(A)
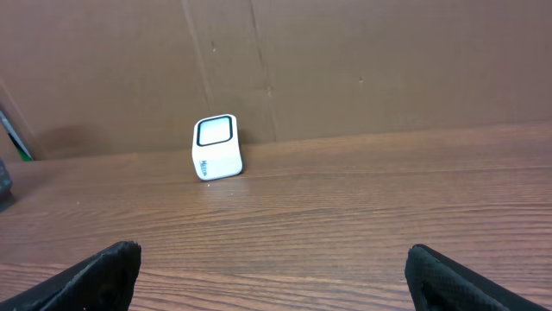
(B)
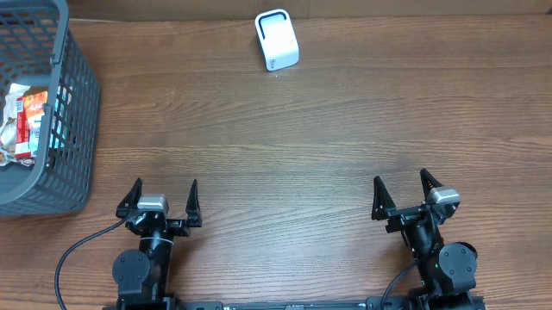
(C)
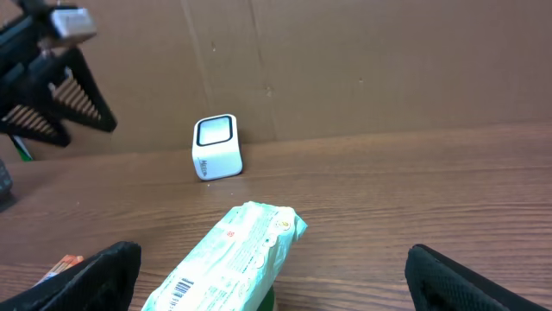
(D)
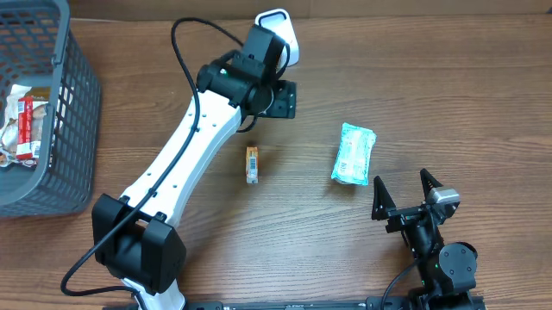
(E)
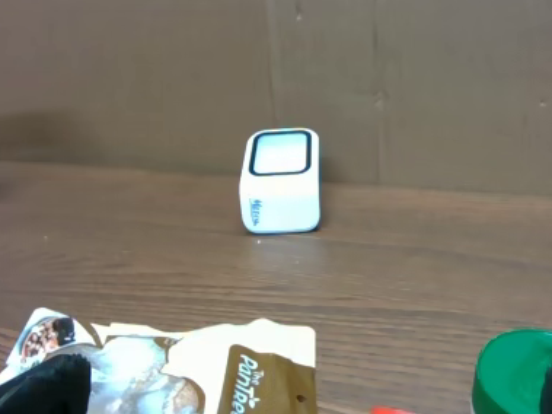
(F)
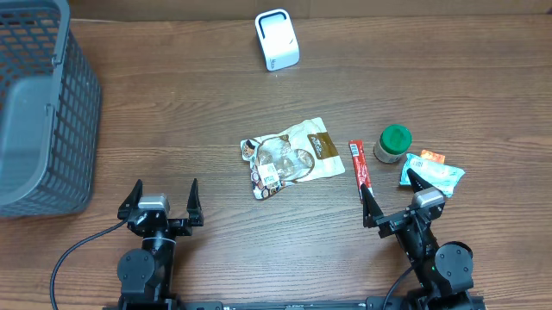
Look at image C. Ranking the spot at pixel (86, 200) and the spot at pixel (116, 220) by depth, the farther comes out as the spot at pixel (86, 200).
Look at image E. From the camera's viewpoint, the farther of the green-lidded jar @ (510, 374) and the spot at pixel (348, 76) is the spot at pixel (348, 76).
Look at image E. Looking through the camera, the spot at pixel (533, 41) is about 492 mm away.
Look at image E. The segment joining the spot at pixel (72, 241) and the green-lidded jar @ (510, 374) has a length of 523 mm.
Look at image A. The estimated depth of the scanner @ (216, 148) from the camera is 526 mm.
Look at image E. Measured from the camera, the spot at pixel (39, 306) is 469 mm away.
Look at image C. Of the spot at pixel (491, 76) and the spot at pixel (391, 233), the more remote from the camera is the spot at pixel (491, 76).
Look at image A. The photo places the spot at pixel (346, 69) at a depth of 559 mm.
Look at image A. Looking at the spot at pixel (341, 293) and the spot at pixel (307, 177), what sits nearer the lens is the spot at pixel (341, 293).
